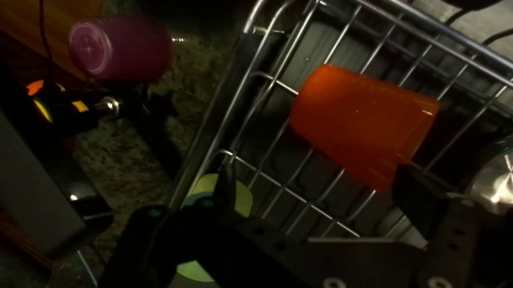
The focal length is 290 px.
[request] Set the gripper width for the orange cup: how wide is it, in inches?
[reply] 3.4 in
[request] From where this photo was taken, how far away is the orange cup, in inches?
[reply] 7.8 in
